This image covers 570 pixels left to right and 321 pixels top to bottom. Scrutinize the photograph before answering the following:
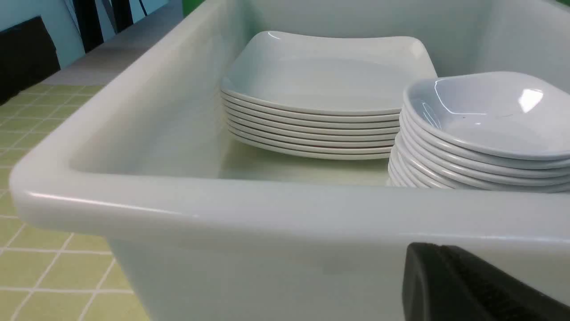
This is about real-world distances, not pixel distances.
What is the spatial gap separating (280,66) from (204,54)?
0.476ft

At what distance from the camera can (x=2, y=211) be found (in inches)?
15.22

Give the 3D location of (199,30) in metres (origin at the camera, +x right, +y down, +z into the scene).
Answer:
(-0.085, -0.132, 0.393)

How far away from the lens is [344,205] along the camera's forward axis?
0.535ft

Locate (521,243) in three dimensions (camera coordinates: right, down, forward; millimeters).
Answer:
(88, 29, 152)

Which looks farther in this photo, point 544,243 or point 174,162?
point 174,162

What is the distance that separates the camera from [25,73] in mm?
801

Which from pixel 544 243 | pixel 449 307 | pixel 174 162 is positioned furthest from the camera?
pixel 174 162

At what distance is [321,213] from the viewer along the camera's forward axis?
0.523 ft

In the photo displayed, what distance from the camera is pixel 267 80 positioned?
49.1 centimetres

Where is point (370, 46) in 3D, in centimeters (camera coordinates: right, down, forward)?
(11.5, -16.4, 55.3)

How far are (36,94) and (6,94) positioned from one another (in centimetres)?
4.8

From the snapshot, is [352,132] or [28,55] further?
[28,55]

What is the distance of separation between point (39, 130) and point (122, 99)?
0.348 metres

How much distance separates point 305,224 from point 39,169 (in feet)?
0.416

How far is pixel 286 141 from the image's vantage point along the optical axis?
41.3cm

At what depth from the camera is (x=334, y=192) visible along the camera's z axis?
16.9 cm

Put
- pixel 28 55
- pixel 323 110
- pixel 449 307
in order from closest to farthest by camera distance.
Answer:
1. pixel 449 307
2. pixel 323 110
3. pixel 28 55

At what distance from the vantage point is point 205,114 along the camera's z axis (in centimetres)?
39.4

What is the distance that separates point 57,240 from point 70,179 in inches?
8.23

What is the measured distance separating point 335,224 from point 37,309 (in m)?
0.254

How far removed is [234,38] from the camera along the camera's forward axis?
1.693ft

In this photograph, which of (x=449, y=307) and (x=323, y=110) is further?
(x=323, y=110)
